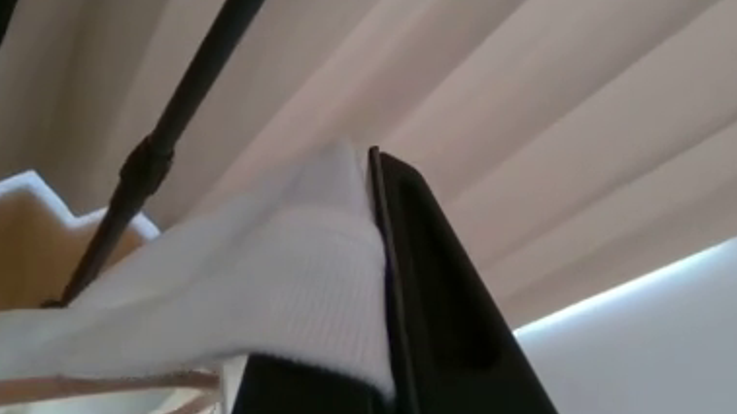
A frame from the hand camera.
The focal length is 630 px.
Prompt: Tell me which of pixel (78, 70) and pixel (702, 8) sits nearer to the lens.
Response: That's pixel (702, 8).

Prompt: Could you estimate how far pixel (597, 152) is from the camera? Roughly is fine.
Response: Roughly 100 centimeters from the viewpoint.

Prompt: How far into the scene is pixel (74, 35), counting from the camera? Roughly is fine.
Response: It's 92 centimeters away.

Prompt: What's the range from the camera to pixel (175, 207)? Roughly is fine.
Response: 120 centimeters.

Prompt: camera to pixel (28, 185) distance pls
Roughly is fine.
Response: It's about 121 centimeters away.

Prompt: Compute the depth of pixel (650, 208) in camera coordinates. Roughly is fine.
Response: Maybe 109 centimeters.

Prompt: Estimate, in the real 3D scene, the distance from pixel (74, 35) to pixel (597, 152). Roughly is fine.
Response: That's roughly 82 centimeters.

